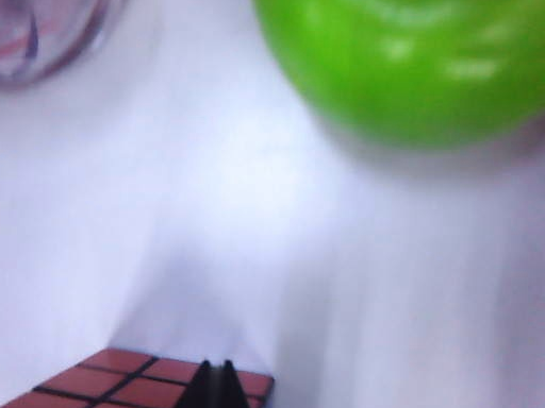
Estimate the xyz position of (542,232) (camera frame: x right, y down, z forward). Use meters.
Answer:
(0.078, 0.008, 0.143)

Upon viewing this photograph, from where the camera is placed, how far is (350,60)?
0.093m

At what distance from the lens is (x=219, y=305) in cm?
15.7

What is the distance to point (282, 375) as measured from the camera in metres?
0.154

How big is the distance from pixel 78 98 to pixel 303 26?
104mm

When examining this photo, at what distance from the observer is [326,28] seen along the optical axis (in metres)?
0.092

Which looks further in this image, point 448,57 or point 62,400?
point 62,400

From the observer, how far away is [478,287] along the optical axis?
0.146 m

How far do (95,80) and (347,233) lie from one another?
0.101m

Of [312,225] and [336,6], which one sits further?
[312,225]

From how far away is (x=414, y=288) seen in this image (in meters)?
0.148

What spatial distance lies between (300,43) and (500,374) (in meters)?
0.112

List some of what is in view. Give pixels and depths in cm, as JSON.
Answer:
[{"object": "apple", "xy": [427, 29], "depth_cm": 8.6}]

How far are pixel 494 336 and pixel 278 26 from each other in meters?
0.108

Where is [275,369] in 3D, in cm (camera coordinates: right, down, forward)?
(0.1, 5.2, 15.4)

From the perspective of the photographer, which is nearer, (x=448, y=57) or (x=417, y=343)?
(x=448, y=57)

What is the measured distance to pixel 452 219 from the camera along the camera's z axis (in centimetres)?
14.7

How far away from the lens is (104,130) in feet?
0.544
